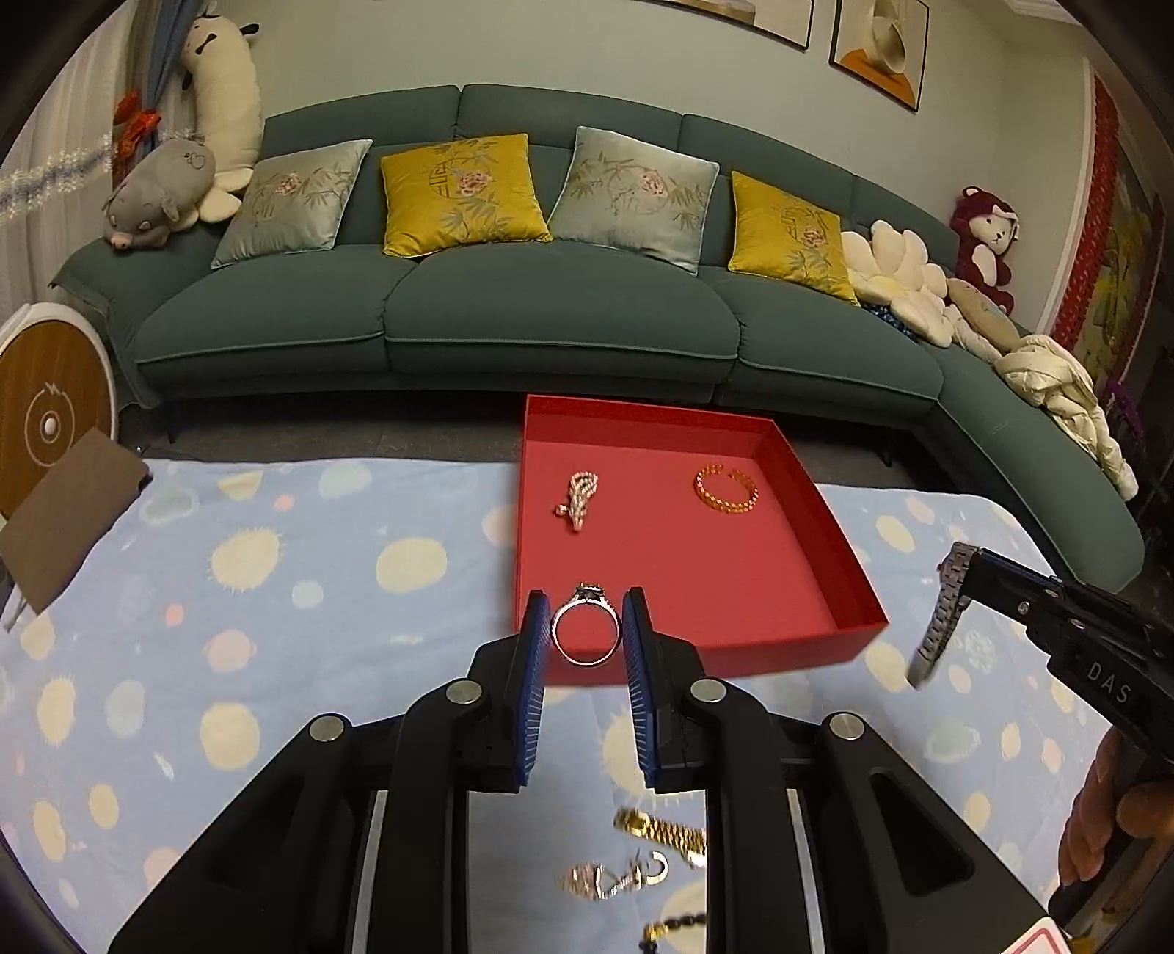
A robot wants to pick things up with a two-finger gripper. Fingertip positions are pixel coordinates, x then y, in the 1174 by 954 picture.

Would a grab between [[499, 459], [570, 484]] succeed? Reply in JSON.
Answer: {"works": false, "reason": "finger_hits_object"}

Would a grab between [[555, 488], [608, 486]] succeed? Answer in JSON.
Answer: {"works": true}

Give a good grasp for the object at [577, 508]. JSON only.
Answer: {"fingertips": [[553, 493], [602, 508]]}

